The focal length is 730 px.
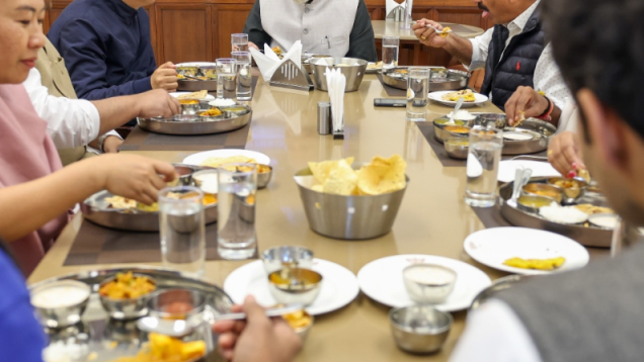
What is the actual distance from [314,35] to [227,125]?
6.03 feet

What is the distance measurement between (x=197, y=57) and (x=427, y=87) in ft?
11.5

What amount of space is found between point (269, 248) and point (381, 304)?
0.88 ft

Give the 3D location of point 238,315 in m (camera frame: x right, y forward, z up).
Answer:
(-0.12, 1.07, -0.20)

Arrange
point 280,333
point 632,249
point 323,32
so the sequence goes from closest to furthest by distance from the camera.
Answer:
point 632,249 < point 280,333 < point 323,32

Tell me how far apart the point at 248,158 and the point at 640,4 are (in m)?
1.44

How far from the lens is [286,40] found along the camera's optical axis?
13.6 feet

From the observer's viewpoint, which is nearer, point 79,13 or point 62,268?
point 62,268

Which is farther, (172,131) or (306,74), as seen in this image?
(306,74)

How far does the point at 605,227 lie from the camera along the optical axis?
5.07ft

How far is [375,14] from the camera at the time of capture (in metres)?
5.82

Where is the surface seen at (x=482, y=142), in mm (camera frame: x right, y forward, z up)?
(365, 1685, 88)

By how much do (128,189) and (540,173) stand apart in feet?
3.61

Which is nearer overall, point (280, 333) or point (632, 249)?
point (632, 249)

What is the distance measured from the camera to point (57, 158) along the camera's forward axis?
2.02 m

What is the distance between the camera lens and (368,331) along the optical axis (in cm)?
116

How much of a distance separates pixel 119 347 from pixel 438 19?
5237 mm

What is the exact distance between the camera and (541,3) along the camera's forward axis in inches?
35.8

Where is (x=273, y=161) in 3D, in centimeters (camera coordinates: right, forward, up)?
(-14, 209, 6)

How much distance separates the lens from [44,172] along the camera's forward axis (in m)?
1.82

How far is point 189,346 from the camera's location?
41.4 inches

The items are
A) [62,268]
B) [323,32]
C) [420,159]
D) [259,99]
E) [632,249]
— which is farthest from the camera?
[323,32]

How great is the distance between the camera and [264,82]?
343cm
